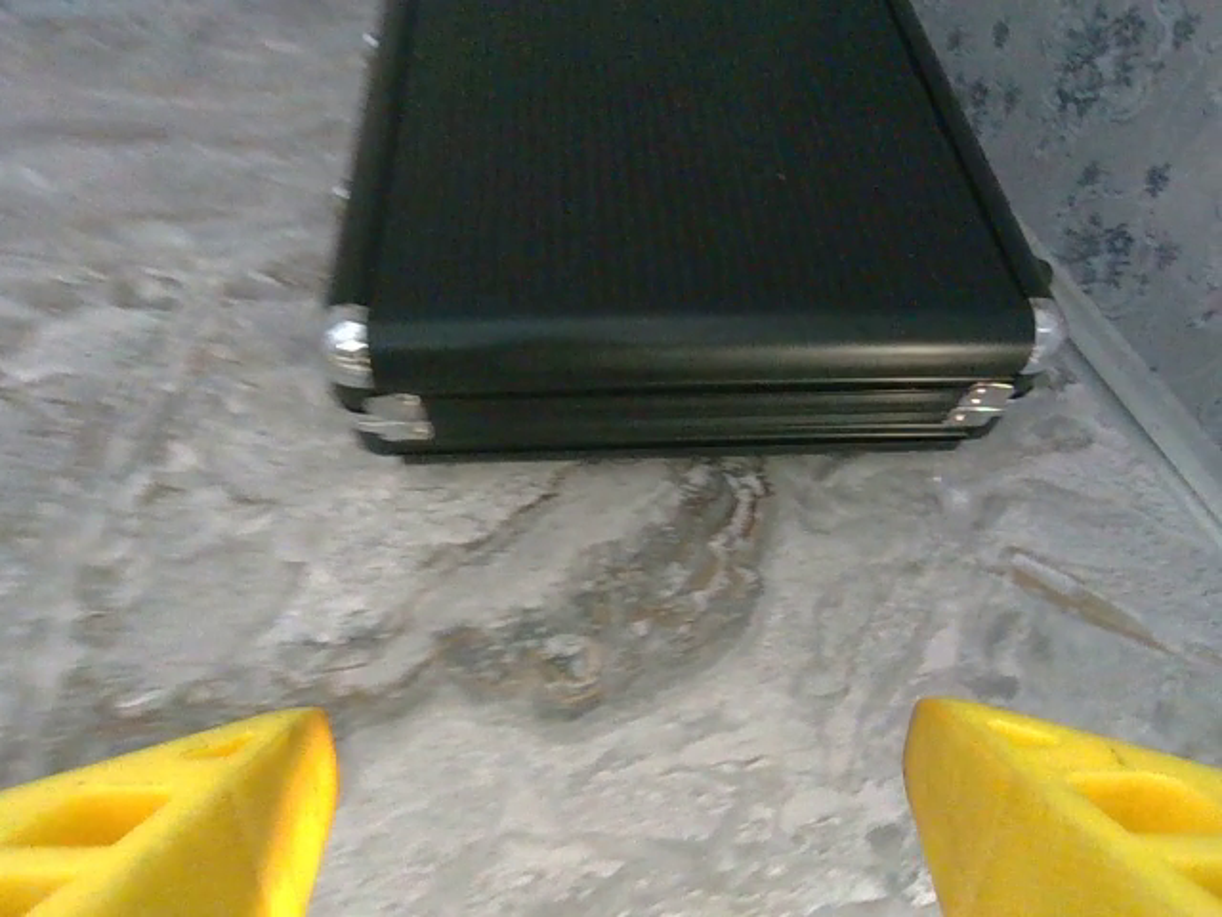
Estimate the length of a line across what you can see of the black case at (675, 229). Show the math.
Physical span ≈ 19.9 cm
Opposite edges: (342, 229), (1018, 229)
Span in the image = 1018 − 342 = 676 px
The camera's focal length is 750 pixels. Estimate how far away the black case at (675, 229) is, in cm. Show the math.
Distance = focal length × physical span / span in the image = 750 × 19.9 / 676 = 22.1 cm
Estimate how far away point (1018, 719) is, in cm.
8.4
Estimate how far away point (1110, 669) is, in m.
0.220
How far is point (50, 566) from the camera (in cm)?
22.8
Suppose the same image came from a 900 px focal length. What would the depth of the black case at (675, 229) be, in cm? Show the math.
Distance = focal length × physical span / span in the image = 900 × 19.9 / 676 = 26.5 cm
